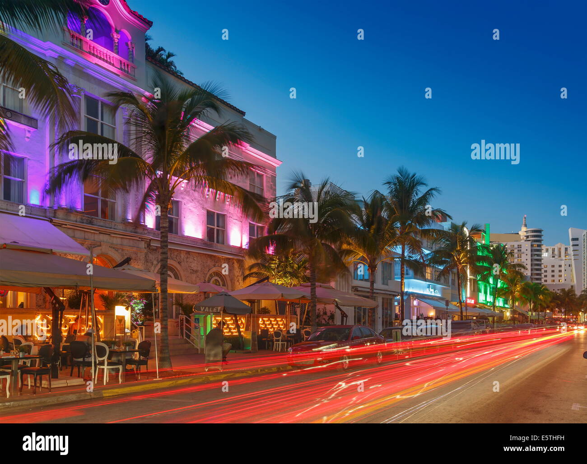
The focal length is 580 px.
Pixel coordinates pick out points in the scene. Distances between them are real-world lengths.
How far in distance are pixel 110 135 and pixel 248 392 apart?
16.5 metres

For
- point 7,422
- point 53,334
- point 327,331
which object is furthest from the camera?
point 327,331

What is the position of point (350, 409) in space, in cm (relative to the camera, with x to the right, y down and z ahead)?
(97, 305, 995)

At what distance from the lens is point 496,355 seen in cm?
2464

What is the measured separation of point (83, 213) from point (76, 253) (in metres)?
5.77

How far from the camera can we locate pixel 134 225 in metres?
24.3

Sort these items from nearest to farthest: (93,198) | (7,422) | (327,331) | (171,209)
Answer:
(7,422), (327,331), (93,198), (171,209)

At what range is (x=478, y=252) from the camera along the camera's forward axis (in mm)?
74812

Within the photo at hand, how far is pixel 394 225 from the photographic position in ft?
112

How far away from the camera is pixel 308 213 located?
2567 centimetres

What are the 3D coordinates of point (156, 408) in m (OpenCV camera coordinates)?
(-2.55, 3.29, 10.80)

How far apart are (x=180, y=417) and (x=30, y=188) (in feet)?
48.9

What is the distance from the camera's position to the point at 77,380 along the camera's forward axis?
539 inches

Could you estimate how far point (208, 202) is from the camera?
32.2m

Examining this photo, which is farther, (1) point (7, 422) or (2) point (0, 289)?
(2) point (0, 289)

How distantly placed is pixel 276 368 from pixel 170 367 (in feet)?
12.7

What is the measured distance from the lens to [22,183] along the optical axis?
70.1 ft

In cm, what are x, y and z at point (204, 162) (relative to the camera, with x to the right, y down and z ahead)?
(-267, -208, 1742)

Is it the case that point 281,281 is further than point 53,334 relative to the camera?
Yes

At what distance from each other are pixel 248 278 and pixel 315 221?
10.1m

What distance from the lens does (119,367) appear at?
14586 mm

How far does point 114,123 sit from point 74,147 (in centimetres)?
539
